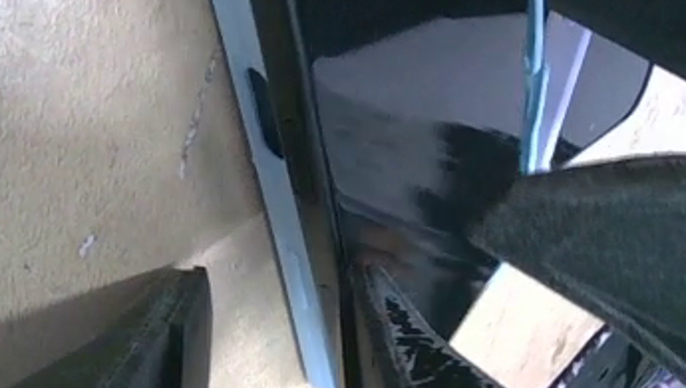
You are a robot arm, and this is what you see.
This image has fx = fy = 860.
far object the surface at [611, 273] vs the surface at [277, 309] = the surface at [277, 309]
depth excess of the surface at [635, 64] over the surface at [156, 96] = 13.8 centimetres
estimated 3D distance, the surface at [611, 273] to the surface at [289, 355] = 8.8 centimetres
